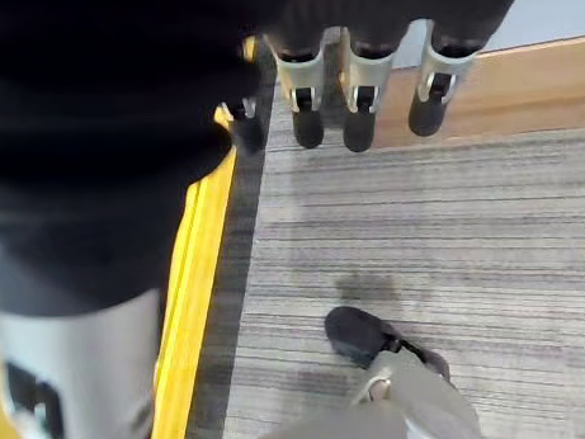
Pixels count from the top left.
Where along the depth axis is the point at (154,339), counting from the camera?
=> Approximately 73 millimetres
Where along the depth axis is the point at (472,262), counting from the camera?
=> Approximately 586 millimetres
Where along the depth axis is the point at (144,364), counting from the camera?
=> Approximately 72 millimetres
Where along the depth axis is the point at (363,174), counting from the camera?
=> Approximately 669 millimetres
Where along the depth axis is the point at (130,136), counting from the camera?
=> Approximately 52 millimetres
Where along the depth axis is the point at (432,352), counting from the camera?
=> Approximately 560 millimetres
